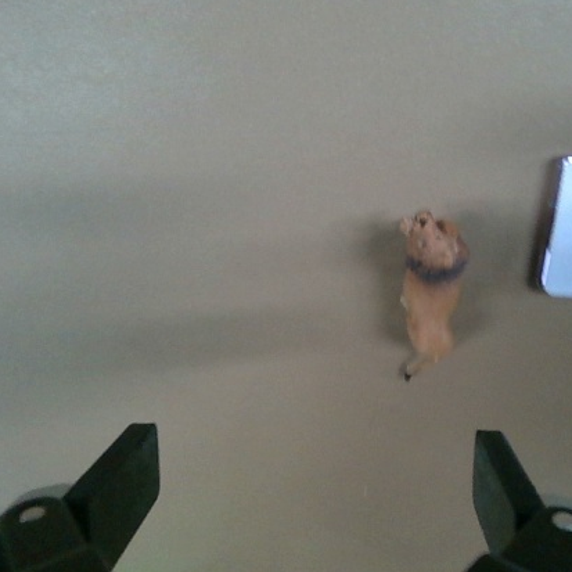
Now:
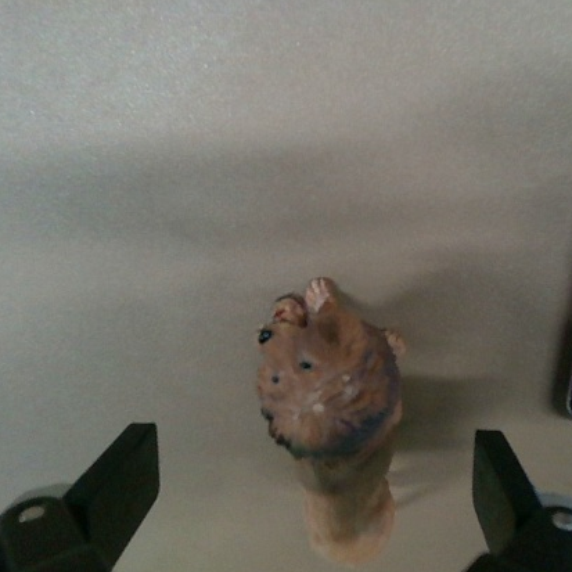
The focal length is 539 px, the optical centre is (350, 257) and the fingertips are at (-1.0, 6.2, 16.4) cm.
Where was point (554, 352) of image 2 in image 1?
[530, 250]
